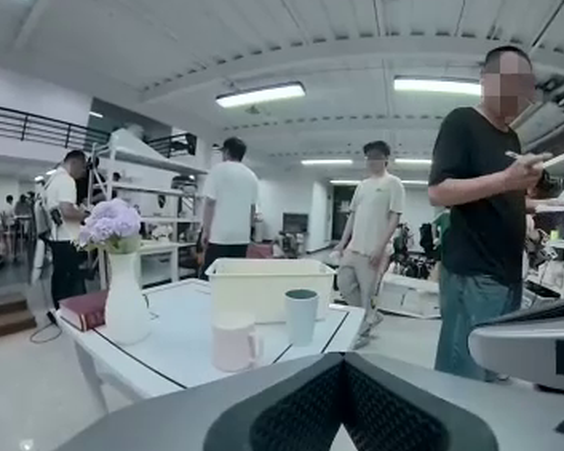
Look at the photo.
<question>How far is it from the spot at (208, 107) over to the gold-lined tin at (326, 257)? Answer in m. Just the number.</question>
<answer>Not in this picture</answer>
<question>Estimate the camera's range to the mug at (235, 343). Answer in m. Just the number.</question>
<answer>0.42</answer>
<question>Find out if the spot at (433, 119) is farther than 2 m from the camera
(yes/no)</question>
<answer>Yes</answer>
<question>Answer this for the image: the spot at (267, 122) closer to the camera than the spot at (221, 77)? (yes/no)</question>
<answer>No</answer>
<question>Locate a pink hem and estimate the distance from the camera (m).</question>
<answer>No pink hem in view</answer>
